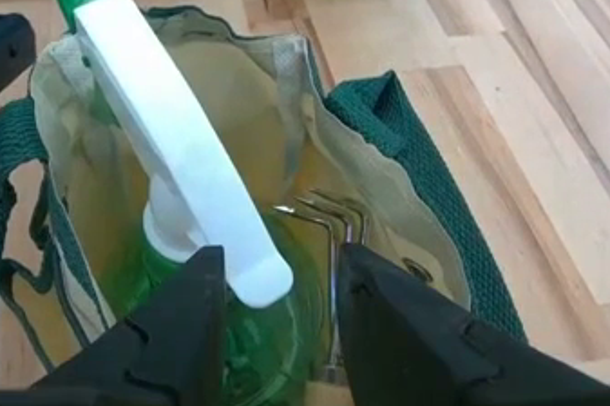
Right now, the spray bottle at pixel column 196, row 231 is 3 cm from the gripper tips.
